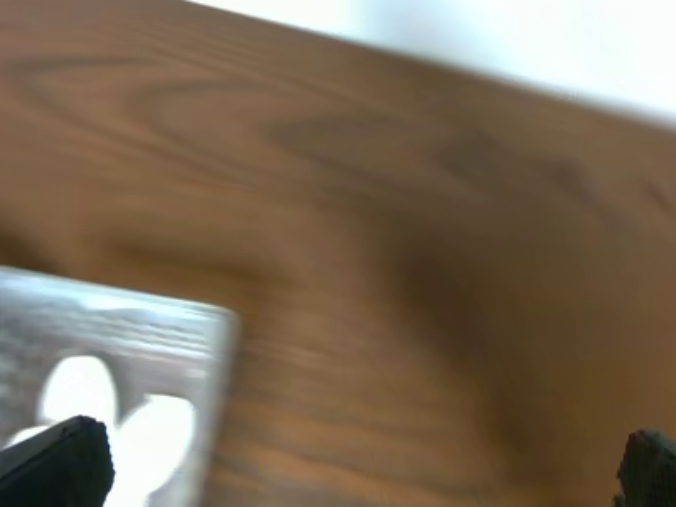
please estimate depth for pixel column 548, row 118 0.447 m
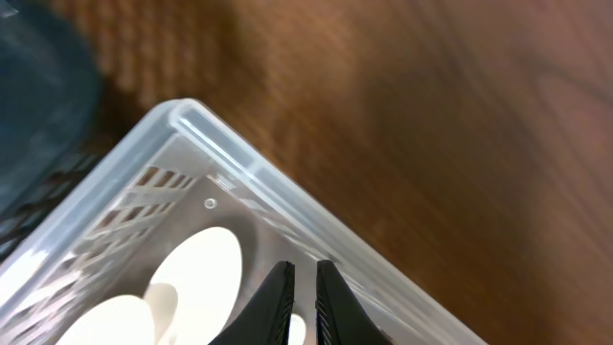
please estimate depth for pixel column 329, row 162 0.169 m
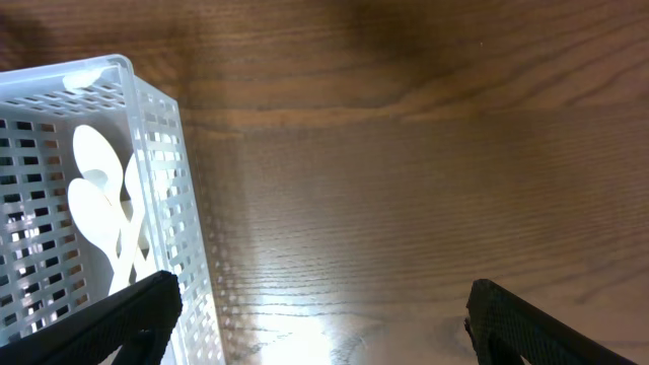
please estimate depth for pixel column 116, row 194 0.281 m
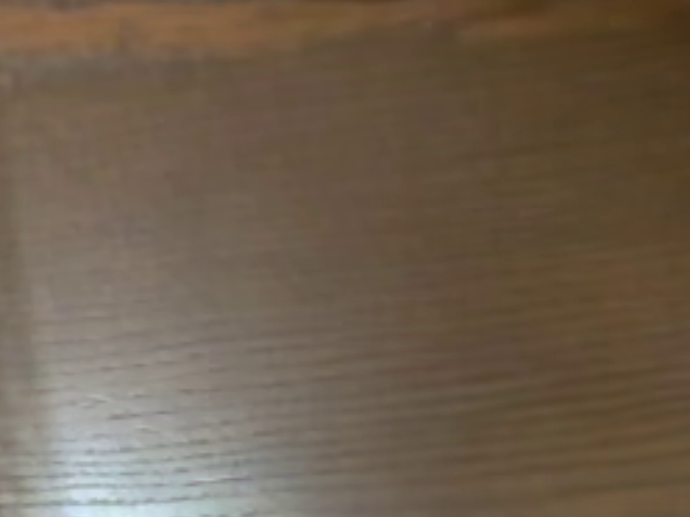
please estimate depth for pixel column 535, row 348 0.298 m
